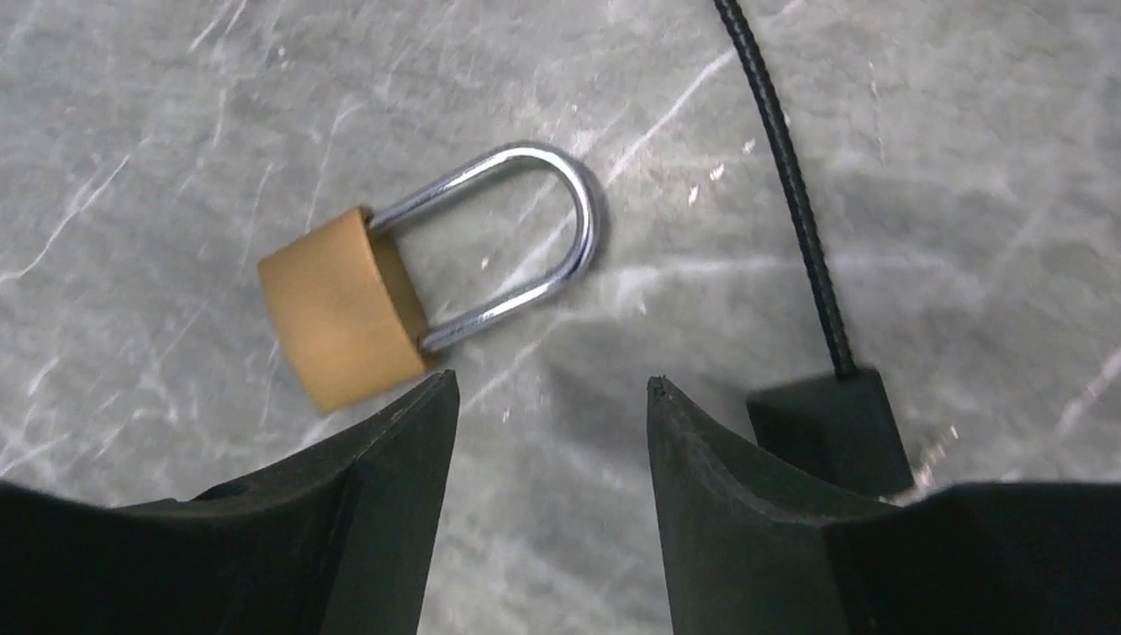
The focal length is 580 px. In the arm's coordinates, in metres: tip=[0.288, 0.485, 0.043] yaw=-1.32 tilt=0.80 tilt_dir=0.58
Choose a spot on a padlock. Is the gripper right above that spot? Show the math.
Padlock: pixel (360, 343)
Spot straight below the gripper: (584, 364)
Gap right in the image ≈ -0.067 m
Gap up in the image ≈ 0.006 m
Image right, in the arm's axes = (cos(yaw), sin(yaw)) = (cos(-1.32), sin(-1.32)) = (0.248, -0.969)
Image up, in the arm's axes = (-sin(yaw), cos(yaw)) = (0.969, 0.248)
Move = gap right * image right + gap up * image up = -0.067 * (0.248, -0.969) + 0.006 * (0.969, 0.248) = (-0.011, 0.066) m
New position = tip + move = (0.288, 0.485) + (-0.011, 0.066) = (0.277, 0.551) m
Length of the move = sqrt((-0.011)^2 + 0.066^2) = 0.067 m
Lined up (within 0.02 m)? 0.067 >= 0.02, so no
